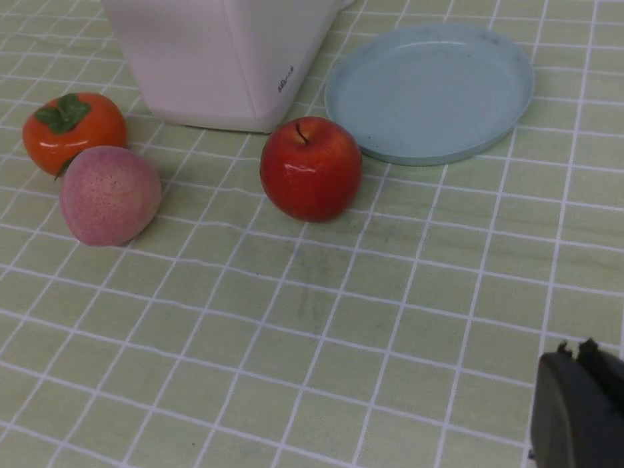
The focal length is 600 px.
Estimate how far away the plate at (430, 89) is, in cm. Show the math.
Real size ≈ 18.4 cm
Edge pixels: (325, 94), (533, 94)
Apparent size = 533 - 325 = 208 px
Distance = focal length · real size / apparent size = 600 · 18.4 / 208 = 53.1 cm
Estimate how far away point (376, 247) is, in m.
0.459
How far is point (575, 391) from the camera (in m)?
0.094
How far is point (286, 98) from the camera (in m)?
0.537
